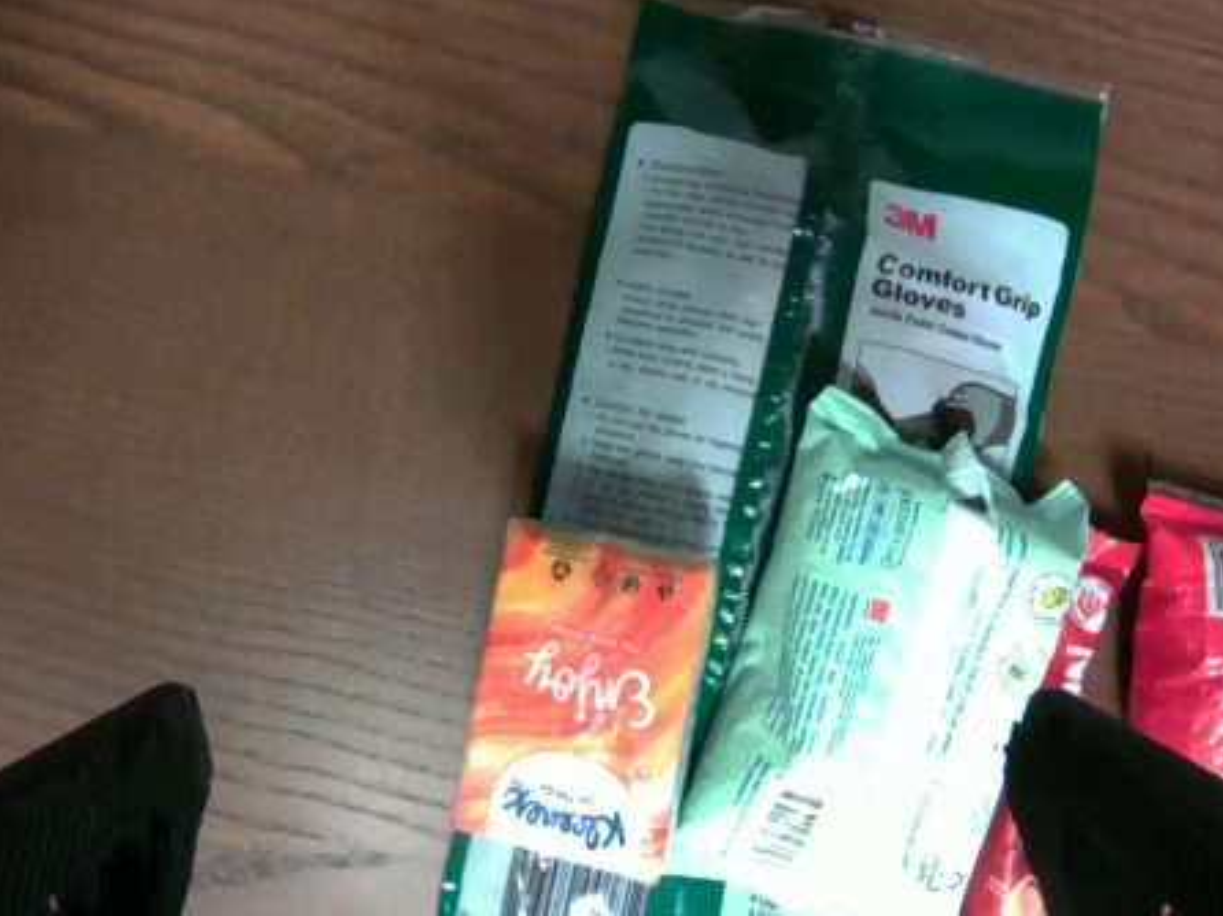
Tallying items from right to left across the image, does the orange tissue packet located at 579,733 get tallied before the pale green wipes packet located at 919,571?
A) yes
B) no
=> B)
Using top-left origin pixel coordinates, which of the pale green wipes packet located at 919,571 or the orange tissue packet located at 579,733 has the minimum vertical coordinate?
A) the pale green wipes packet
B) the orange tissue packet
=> A)
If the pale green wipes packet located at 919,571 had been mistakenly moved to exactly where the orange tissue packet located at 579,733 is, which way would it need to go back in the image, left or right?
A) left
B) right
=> B)
